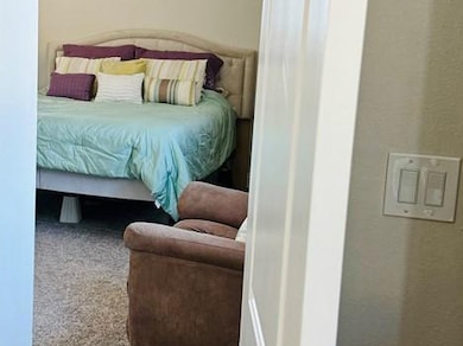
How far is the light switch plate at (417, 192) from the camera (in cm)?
124.9
